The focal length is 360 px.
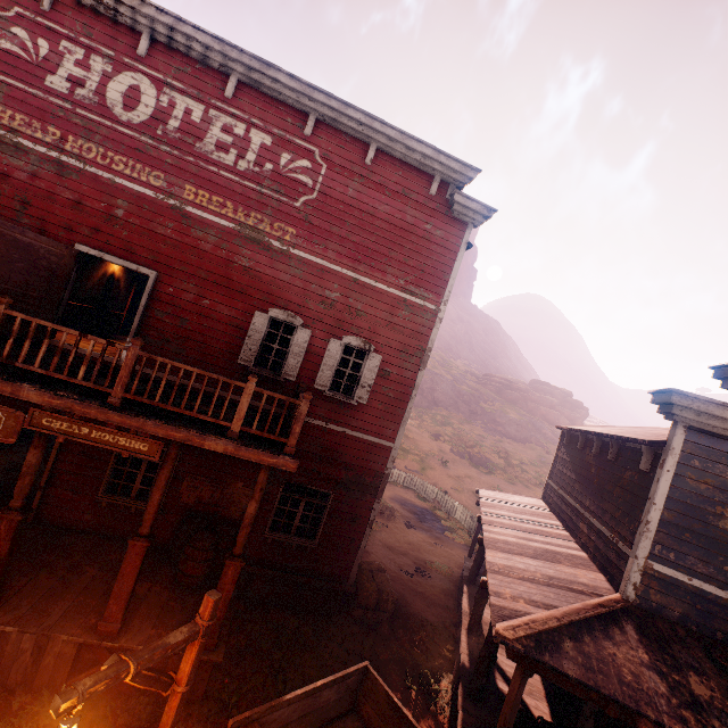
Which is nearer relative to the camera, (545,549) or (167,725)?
(167,725)

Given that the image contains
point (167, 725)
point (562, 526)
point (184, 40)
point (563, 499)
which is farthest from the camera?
point (563, 499)

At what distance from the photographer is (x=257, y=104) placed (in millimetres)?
8984

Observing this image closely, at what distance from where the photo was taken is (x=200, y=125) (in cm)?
873

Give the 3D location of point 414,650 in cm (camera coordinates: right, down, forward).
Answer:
(131, 742, 945)

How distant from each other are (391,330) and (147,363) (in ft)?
20.2

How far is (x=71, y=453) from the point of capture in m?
8.46

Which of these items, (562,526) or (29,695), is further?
(562,526)

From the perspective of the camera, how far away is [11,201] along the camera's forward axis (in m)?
8.00

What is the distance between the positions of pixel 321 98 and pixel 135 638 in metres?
12.0

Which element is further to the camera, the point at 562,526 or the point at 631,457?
the point at 562,526

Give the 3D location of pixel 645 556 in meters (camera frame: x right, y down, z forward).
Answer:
(5.07, 3.47, 6.55)

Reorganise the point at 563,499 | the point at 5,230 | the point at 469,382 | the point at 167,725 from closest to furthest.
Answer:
1. the point at 167,725
2. the point at 5,230
3. the point at 563,499
4. the point at 469,382

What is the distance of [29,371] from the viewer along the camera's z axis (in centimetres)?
597

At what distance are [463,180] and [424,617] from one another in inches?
513

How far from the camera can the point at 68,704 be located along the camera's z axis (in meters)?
3.21

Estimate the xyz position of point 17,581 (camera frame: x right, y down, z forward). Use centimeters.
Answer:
(-632, 397, 664)

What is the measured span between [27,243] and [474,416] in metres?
45.1

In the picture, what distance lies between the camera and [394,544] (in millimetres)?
16000

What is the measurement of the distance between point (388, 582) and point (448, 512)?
518 inches

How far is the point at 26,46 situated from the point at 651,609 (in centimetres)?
1686

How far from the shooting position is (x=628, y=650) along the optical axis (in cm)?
546

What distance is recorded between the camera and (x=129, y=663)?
3682mm
